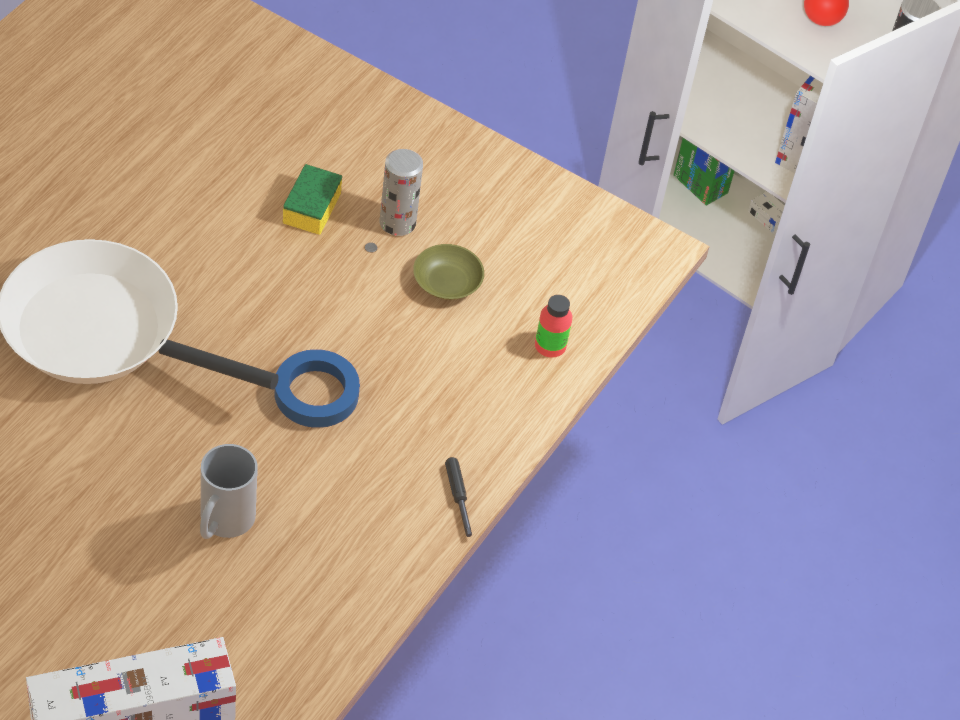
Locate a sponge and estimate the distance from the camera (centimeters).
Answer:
(312,199), 314.0 centimeters

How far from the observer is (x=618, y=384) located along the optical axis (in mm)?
4009

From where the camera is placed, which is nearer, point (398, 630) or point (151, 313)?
point (398, 630)

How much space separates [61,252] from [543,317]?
0.670m

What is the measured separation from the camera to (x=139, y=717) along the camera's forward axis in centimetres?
250.9

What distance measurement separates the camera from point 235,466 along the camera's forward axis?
2816mm

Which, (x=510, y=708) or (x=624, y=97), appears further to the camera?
(x=624, y=97)

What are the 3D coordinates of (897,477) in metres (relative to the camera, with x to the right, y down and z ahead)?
(0.747, 0.210, 3.945)

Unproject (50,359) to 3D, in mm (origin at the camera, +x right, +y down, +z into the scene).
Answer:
(-577, -1, 2964)

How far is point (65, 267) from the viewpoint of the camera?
3048mm

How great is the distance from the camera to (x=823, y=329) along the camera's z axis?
3.938 meters

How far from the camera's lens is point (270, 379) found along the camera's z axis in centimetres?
289.4

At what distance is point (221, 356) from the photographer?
2934 mm

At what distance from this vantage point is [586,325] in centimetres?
310.0

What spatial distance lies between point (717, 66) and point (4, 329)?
1.659 metres

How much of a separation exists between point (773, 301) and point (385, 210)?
0.873m

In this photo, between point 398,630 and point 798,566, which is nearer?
point 398,630

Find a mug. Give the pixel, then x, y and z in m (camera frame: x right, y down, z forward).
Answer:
[228, 491], at (-0.313, 0.164, 2.742)

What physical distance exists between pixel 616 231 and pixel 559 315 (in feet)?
0.877
